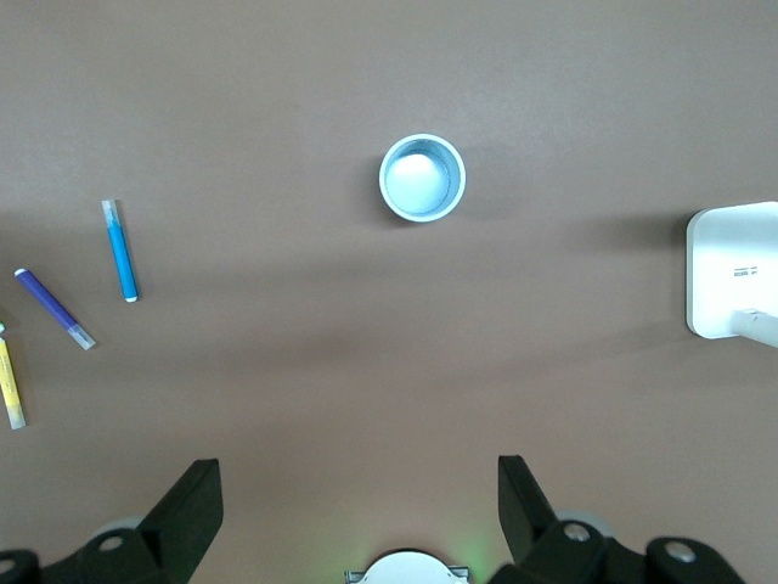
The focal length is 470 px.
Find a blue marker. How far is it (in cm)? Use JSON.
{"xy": [110, 206], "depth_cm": 59.3}
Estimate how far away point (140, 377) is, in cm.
64.7
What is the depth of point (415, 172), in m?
0.58
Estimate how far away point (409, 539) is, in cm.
69.9
